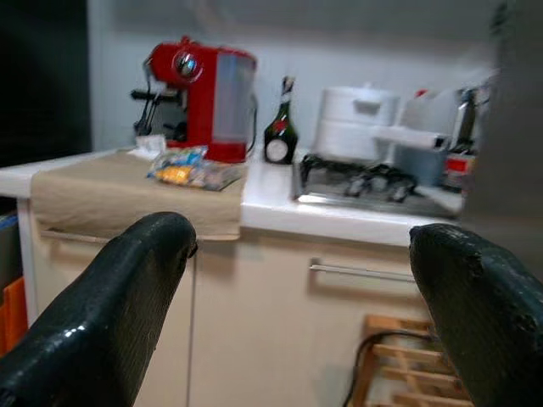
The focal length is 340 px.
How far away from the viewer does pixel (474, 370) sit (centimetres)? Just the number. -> 7.1
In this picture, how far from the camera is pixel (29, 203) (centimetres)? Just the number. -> 55.1
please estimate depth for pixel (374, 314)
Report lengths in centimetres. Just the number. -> 56.6
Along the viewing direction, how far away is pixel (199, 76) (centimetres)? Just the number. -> 81.1
